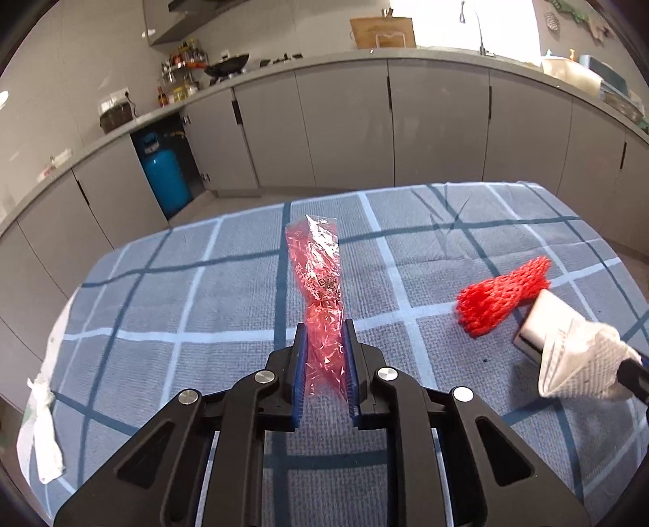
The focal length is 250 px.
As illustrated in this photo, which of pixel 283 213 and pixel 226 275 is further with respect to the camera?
pixel 283 213

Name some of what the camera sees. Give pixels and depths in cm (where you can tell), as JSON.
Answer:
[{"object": "white crumpled bag", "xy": [41, 430]}, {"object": "crinkled red plastic wrapper", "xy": [319, 280], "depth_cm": 14.4}, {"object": "blue checked tablecloth", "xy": [203, 304], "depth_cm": 23.7}, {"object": "blue gas cylinder", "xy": [164, 178], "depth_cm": 134.1}]

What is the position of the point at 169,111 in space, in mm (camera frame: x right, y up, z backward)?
(-947, 961, -1122)

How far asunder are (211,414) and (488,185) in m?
0.445

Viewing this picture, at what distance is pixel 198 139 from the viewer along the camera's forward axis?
1.350 m

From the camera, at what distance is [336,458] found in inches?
4.85

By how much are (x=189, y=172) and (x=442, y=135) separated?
1.656 meters

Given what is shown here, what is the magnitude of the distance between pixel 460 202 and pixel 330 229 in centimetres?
23.2

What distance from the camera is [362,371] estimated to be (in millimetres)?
77

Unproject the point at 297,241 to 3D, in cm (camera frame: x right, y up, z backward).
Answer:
(-1.6, 1.6, -16.4)

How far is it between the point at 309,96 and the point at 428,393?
1.236 meters

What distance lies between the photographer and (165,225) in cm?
134.5

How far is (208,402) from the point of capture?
0.065 meters

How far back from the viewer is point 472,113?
0.752 m

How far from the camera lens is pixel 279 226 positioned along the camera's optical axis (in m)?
0.318

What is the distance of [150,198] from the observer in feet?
3.943

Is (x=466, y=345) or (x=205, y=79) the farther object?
(x=205, y=79)
